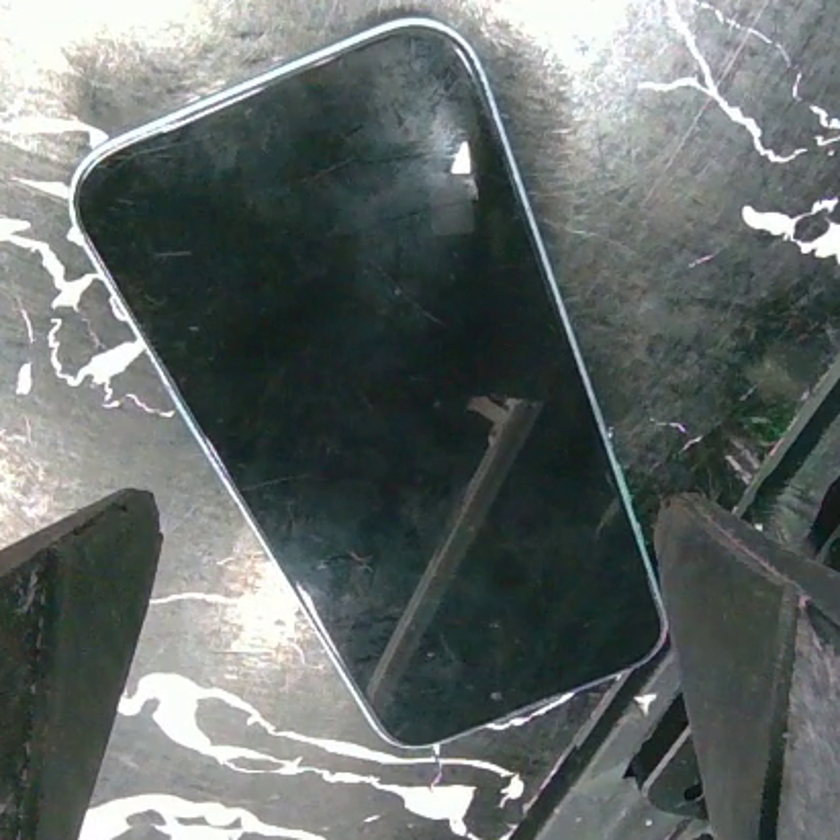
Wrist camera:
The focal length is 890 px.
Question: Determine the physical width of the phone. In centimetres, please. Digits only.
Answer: 7.1

